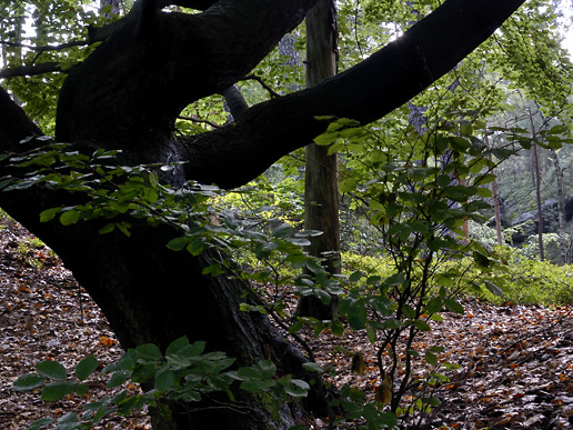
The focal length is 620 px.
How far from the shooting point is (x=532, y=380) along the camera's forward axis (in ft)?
12.8

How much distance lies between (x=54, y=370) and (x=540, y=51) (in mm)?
6506

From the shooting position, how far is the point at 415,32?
3132mm

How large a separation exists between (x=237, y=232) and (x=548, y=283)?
288 inches

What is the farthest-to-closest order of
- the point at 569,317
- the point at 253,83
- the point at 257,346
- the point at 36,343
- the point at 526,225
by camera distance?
the point at 526,225 → the point at 253,83 → the point at 36,343 → the point at 569,317 → the point at 257,346

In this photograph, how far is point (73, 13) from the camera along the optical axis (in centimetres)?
554

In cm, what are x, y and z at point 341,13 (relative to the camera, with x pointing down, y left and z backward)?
(-259, -71, -778)

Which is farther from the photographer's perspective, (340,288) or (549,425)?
(549,425)

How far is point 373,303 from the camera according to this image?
1.87 m

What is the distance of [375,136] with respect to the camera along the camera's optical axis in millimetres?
2029

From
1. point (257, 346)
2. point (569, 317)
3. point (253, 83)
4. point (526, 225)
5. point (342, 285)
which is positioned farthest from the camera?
point (526, 225)

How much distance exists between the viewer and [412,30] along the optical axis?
3.13 metres

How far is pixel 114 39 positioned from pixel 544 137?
209 centimetres

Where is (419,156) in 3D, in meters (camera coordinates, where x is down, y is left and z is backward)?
(-0.24, -0.53, -2.51)

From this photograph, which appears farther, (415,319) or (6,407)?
(6,407)

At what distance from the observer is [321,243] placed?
637 centimetres

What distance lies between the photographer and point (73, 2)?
5.70 metres

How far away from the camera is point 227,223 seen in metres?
1.96

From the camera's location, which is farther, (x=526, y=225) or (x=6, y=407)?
(x=526, y=225)

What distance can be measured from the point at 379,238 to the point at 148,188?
9.42m

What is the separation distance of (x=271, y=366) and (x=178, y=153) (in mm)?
1672

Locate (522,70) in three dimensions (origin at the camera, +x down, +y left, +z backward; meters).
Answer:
(-1.54, -2.50, -6.57)

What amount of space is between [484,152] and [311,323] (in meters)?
0.79
